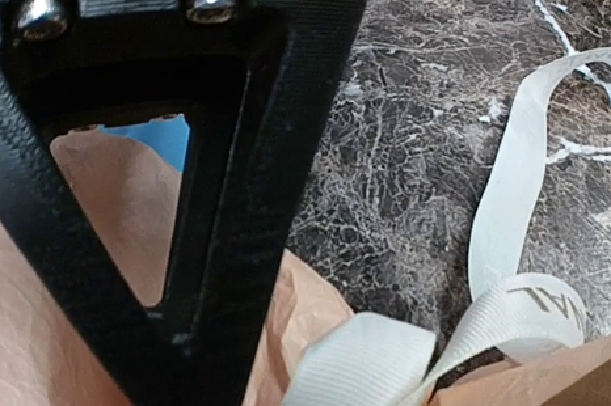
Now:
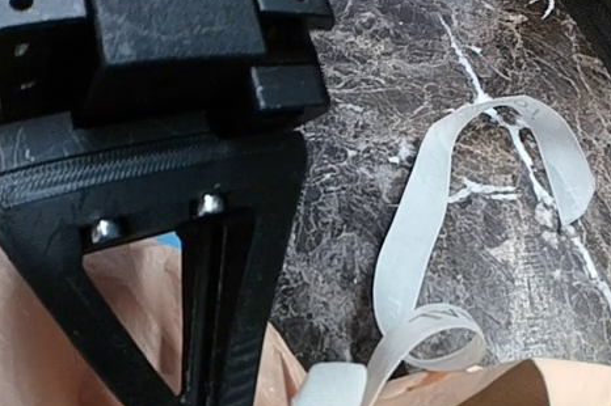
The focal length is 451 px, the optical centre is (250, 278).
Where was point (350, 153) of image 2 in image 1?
[436, 113]
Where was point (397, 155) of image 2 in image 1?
[488, 113]
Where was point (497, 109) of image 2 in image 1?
[590, 66]
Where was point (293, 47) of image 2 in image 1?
moved
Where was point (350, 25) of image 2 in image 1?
out of view
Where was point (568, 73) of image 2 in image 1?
out of view
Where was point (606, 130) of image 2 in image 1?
out of view
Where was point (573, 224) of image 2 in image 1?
out of view
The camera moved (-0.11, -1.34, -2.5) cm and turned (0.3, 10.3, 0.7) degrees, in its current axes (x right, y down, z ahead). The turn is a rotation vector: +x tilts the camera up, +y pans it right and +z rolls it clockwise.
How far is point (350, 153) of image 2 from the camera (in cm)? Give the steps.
Same point in image 1: (436, 113)
Lens distortion: too large to triangulate
Estimated depth ≈ 24.4 cm
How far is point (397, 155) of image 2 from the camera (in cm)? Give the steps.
Same point in image 1: (488, 113)
Lens distortion: too large to triangulate
Estimated depth ≈ 23.6 cm
